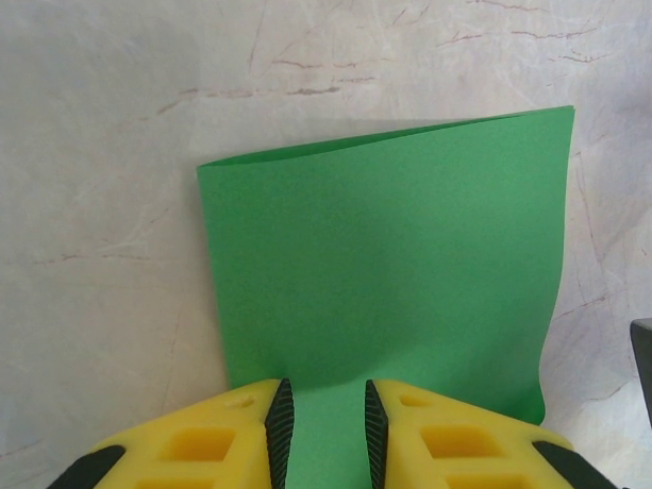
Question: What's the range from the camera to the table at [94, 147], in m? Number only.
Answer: 0.063

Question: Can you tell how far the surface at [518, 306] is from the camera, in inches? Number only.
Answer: 4.8

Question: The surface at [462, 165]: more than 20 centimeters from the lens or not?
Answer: No.

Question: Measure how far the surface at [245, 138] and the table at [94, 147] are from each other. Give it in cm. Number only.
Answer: 2.4

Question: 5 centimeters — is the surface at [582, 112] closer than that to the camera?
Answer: No.

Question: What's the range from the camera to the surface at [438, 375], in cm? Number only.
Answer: 11.5

